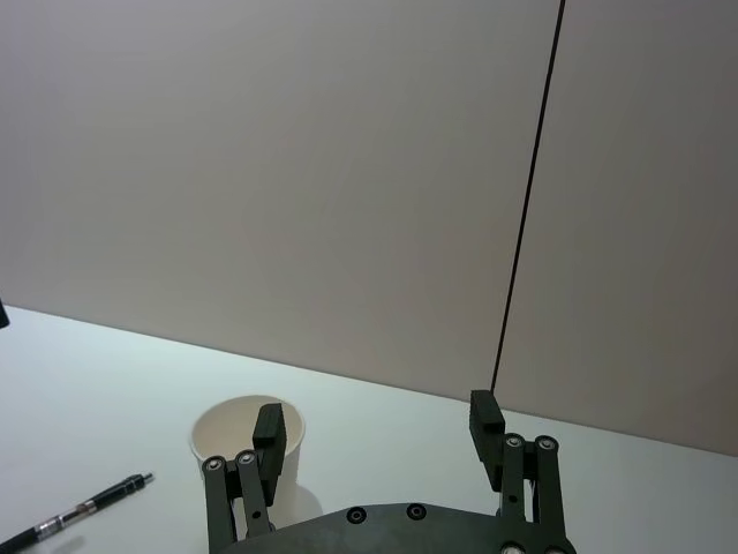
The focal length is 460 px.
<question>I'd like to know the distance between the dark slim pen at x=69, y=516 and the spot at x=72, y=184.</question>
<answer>17.5 inches</answer>
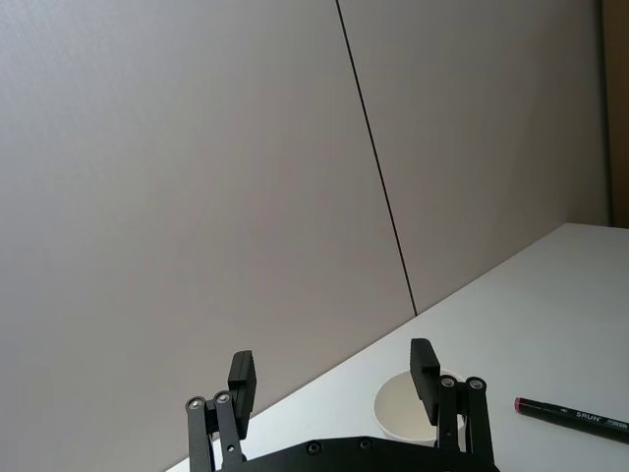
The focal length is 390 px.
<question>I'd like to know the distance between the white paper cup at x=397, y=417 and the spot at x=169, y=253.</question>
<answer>11.9 inches</answer>
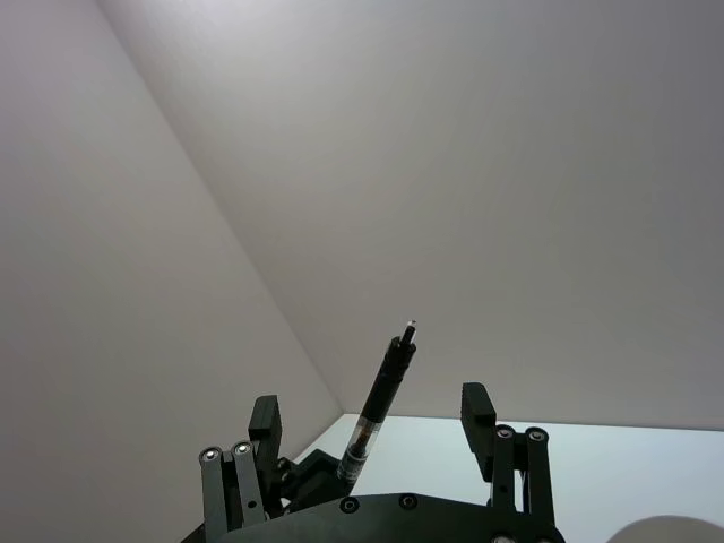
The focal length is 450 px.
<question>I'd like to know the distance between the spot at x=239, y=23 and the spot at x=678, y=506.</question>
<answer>30.2 inches</answer>
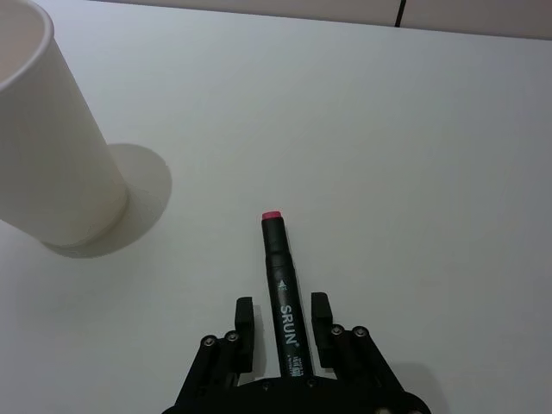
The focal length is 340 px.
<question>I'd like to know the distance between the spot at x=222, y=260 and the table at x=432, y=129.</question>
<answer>7.2 inches</answer>
